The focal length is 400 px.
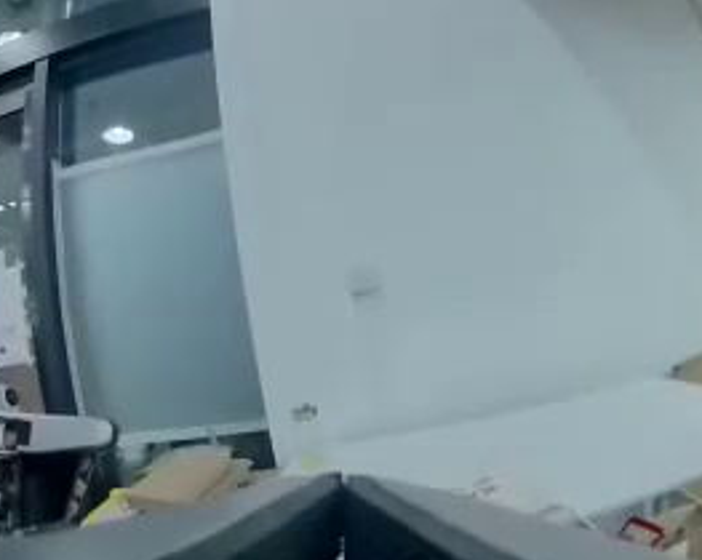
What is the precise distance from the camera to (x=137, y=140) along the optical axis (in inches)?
66.98

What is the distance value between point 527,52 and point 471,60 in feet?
0.81

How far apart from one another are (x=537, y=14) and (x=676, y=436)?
1.59m

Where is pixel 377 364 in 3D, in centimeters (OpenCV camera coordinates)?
(8.6, 27.0, 127.4)

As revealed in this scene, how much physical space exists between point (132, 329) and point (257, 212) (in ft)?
2.73

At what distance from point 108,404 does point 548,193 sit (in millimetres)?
1986

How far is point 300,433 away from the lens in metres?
1.07

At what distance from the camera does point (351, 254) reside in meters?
1.30

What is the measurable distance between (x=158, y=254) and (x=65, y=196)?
0.59 metres

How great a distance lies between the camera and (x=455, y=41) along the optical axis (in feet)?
4.49

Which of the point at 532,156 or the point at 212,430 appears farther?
the point at 212,430

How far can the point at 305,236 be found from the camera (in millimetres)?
1295

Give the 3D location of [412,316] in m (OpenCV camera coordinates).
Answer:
(0.198, 0.117, 1.289)

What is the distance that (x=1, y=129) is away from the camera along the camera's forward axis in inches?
63.38

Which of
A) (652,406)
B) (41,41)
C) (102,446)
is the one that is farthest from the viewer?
(41,41)

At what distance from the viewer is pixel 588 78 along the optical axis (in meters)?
1.38

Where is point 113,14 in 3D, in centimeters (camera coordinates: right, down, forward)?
(-112.9, -126.4, 154.5)

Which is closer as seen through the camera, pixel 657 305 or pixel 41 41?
pixel 657 305

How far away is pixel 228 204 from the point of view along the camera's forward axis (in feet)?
5.41

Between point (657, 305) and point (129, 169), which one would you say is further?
point (129, 169)

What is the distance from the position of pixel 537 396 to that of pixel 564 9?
62.04 inches

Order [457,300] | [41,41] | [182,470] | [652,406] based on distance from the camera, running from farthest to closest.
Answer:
[41,41], [457,300], [182,470], [652,406]

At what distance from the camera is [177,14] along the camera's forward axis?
1552 mm
